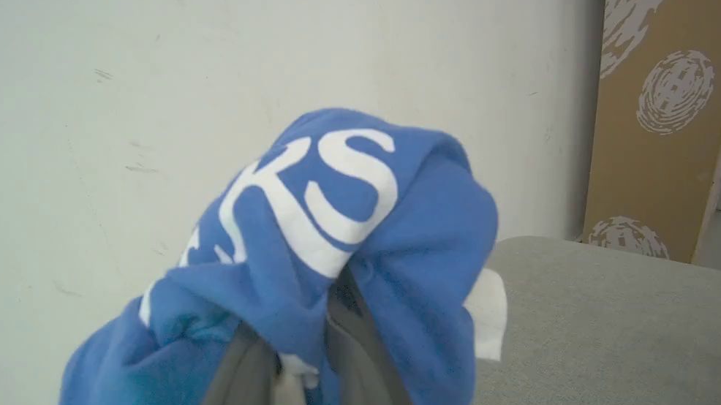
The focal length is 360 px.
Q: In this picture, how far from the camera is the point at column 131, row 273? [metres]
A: Somewhere near 0.367m.
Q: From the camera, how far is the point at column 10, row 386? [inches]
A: I'd estimate 11.8in.
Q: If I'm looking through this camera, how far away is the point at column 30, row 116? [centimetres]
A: The camera is 29.9cm from the point at column 30, row 116.
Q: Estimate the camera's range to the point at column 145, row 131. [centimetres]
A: Roughly 36.3cm from the viewpoint.
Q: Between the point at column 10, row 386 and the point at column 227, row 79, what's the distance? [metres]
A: 0.402m or so.
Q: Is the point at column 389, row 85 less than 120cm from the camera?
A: Yes.
